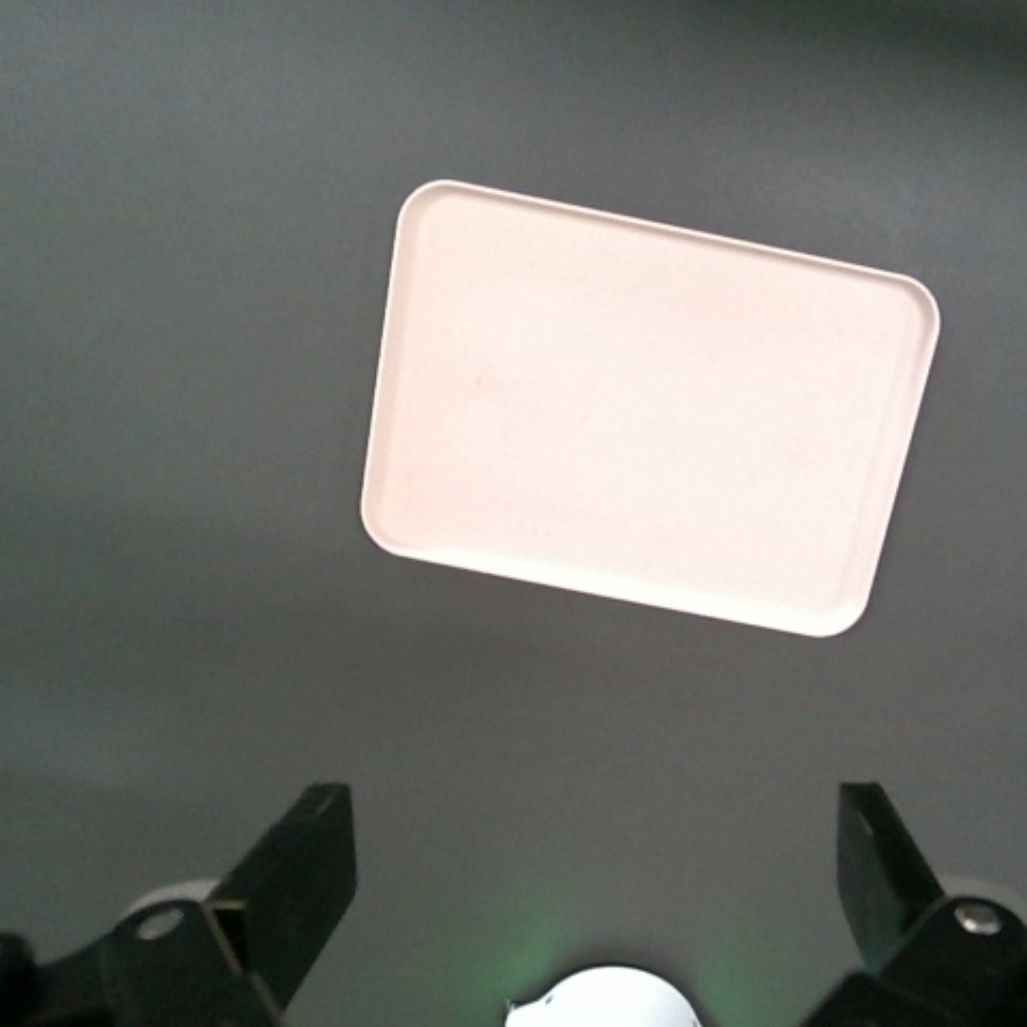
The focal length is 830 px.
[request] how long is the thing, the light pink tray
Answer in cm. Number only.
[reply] 37.3
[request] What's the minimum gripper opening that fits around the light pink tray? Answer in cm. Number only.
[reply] 26.0
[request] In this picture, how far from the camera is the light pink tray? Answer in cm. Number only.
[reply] 57.4
